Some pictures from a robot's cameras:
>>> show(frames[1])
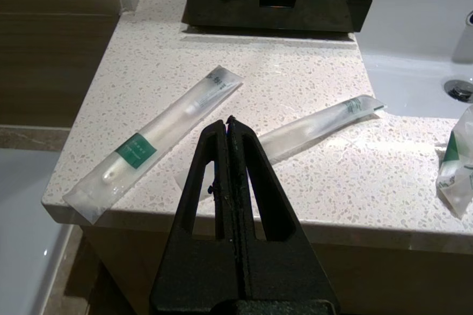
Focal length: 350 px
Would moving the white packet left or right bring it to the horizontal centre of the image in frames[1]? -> Right
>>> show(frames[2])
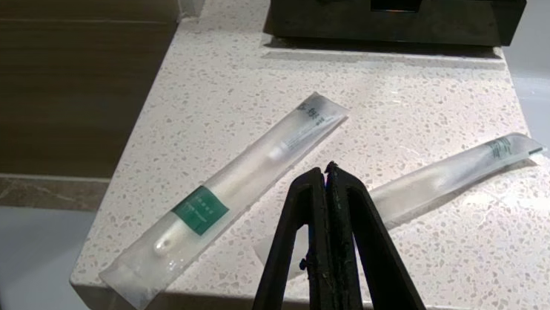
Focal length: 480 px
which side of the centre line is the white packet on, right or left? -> Left
